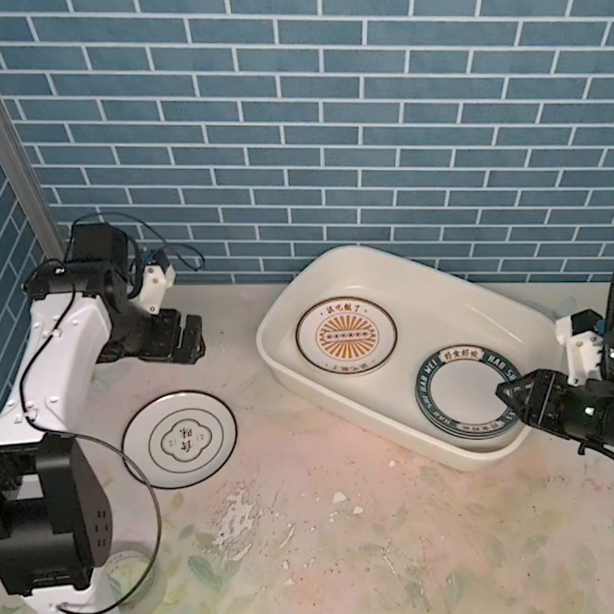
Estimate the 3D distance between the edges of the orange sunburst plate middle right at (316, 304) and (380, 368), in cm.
17.8
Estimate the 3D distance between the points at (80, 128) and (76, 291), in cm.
51.3
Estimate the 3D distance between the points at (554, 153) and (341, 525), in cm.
68.9
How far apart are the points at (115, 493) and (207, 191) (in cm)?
52.2
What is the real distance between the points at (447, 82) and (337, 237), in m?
0.35
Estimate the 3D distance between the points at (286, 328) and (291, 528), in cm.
36.1
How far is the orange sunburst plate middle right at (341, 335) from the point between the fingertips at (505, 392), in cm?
40.9
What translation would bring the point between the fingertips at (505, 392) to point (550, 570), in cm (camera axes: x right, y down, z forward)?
8.6, 25.8, 9.7
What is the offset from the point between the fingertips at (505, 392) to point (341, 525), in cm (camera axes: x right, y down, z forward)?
-20.9, 20.4, 13.2
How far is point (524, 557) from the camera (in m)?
0.90
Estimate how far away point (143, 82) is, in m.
0.95
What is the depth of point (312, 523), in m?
0.93
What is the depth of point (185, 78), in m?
0.94
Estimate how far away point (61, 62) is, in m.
0.93
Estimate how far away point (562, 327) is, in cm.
74.4
